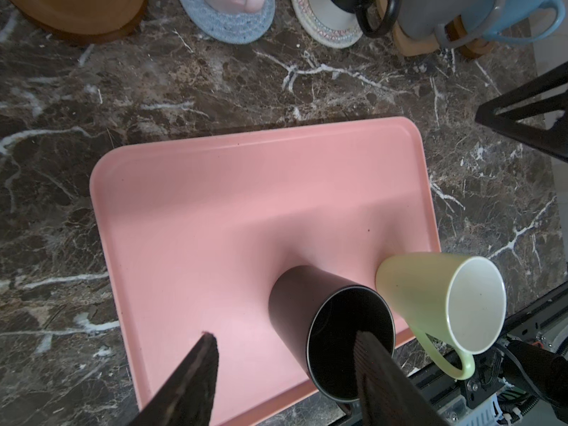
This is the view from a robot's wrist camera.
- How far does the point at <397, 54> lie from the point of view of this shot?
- 33.7 cm
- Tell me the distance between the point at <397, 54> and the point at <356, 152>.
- 15.7 cm
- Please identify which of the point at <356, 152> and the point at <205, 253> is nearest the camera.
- the point at <205, 253>
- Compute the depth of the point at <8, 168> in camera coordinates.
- 19.3 cm
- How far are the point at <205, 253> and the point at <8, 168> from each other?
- 16.5 cm
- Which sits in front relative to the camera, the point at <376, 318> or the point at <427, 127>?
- the point at <376, 318>
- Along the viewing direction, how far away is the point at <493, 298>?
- 23.8 cm
